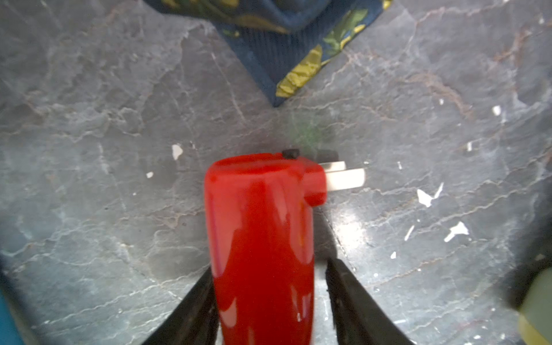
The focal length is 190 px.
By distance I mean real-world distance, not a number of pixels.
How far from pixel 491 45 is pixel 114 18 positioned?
131 mm

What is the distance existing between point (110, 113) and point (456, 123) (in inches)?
5.22

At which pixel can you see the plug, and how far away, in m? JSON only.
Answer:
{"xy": [343, 177], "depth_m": 0.079}

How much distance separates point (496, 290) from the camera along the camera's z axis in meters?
0.09

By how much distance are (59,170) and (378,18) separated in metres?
0.14

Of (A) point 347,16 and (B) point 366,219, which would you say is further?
(B) point 366,219

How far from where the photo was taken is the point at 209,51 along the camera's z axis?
68mm

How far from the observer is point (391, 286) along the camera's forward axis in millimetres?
92

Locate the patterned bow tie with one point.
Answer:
[283,45]

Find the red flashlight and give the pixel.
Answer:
[260,239]

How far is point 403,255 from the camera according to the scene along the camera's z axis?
88mm

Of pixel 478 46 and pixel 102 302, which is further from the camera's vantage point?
pixel 102 302

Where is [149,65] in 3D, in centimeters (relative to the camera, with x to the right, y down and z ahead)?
(-4.6, -3.3, 7.0)

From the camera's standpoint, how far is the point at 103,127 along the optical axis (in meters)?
0.07

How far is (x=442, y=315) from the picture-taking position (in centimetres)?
9.6

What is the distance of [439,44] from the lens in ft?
0.22

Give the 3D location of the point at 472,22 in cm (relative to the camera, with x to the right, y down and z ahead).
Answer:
(6.7, -4.5, 6.6)

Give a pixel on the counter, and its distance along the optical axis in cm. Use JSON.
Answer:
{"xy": [90, 179], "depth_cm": 8.0}

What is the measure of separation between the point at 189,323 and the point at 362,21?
0.11 m

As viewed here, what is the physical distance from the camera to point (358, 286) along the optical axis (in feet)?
0.25
